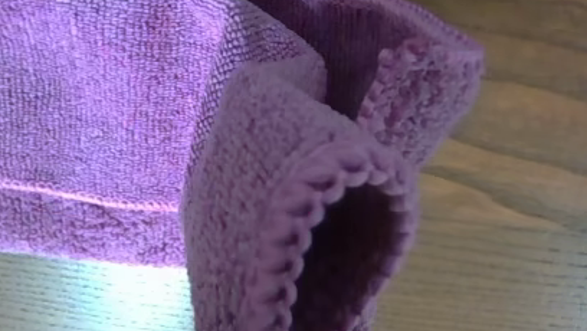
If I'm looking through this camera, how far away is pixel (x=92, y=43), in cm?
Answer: The range from the camera to pixel (x=92, y=43) is 13.2 cm.
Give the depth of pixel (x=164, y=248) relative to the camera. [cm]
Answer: The depth of pixel (x=164, y=248) is 16.8 cm.
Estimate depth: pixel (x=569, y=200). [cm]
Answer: Pixel (x=569, y=200) sits 17.8 cm from the camera.
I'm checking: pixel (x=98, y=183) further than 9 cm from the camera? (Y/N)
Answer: Y
